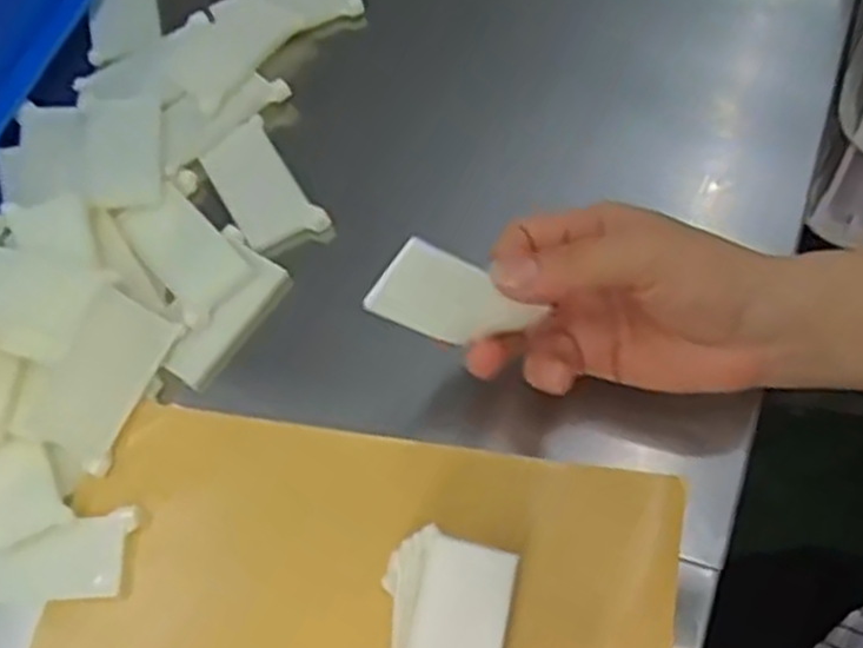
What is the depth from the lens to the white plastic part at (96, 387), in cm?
40.7
